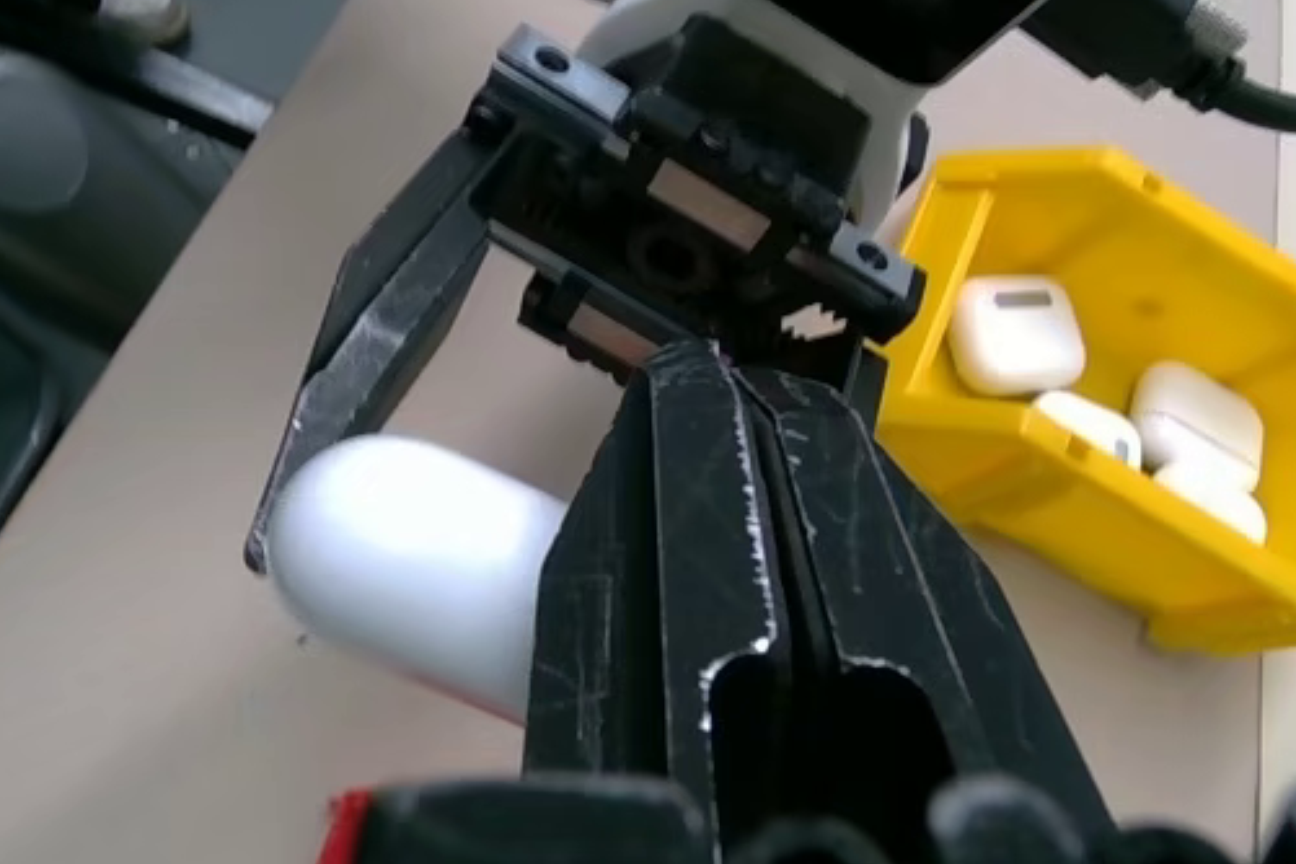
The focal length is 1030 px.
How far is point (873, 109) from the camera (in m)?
0.153
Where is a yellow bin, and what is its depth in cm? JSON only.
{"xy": [1165, 275], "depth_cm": 35.3}
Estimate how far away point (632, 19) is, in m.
0.163
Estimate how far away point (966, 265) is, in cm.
34.4
